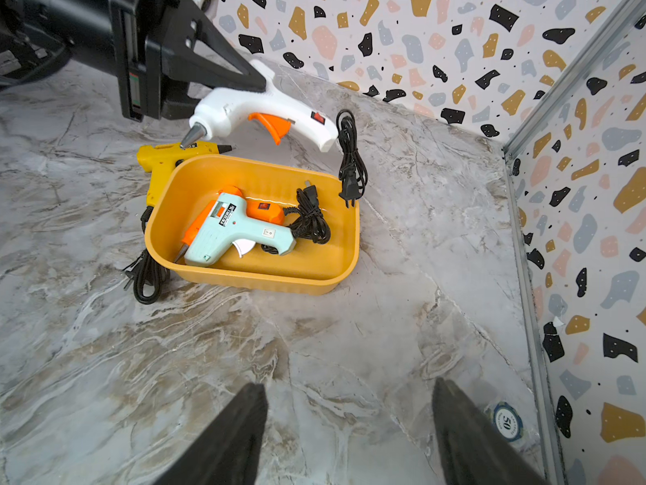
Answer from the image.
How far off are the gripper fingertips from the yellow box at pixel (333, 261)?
30.9 centimeters
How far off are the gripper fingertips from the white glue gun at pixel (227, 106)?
22.8 centimeters
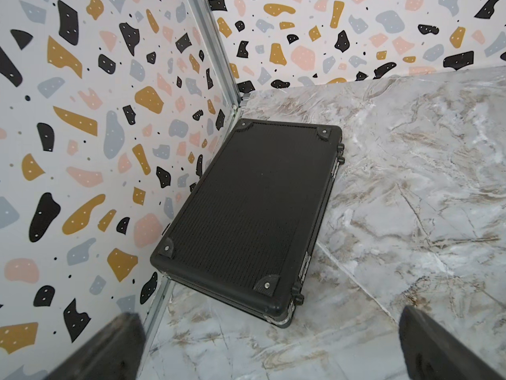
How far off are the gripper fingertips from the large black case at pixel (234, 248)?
25.8 centimeters
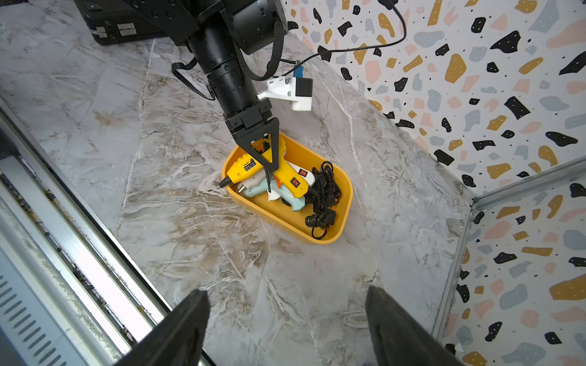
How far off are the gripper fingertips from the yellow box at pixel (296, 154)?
36.7 centimeters
